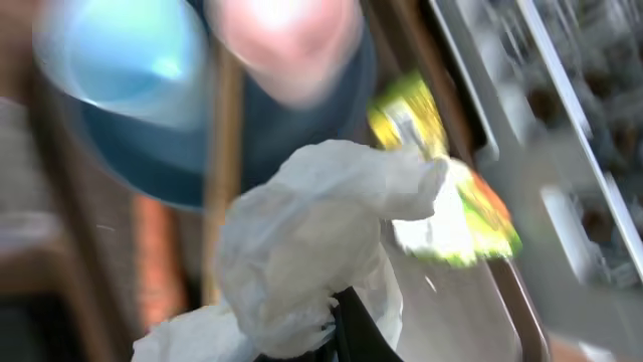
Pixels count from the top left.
**Question:** Has the point at column 181, row 252 got more than 30 centimeters of space between it and the camera?
A. Yes
B. No
**Answer:** B

**Question:** is the camera less than 40 centimeters away from the point at column 406, row 296
A. No
B. Yes
**Answer:** B

**Question:** Which object has the greater depth, the point at column 422, row 73 or the point at column 136, row 126?
A. the point at column 422, row 73
B. the point at column 136, row 126
**Answer:** A

**Question:** What distance is the point at column 628, row 261 from the camera at?
A. 2.3 centimeters
B. 4.5 centimeters
C. 8.9 centimeters
D. 17.6 centimeters
**Answer:** D

**Question:** What's the distance to the point at column 431, row 322 from the camera position?
A. 25.3 centimeters
B. 14.0 centimeters
**Answer:** A

